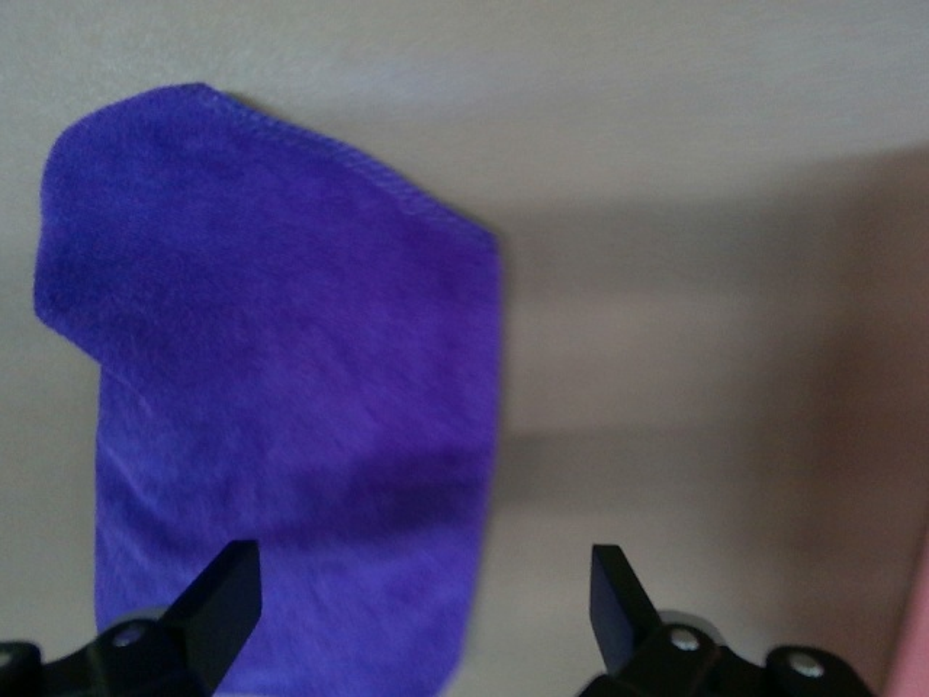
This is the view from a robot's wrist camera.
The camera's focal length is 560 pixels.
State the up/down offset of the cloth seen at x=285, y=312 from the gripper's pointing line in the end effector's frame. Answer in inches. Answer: 2.7 inches up.
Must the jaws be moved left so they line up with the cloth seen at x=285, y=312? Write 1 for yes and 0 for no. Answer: 1
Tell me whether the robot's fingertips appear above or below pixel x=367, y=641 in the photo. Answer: Above.
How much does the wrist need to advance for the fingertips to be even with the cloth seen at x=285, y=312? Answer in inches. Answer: Roughly 1.2 inches.
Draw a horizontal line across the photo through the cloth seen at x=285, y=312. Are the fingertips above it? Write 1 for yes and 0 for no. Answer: 0.
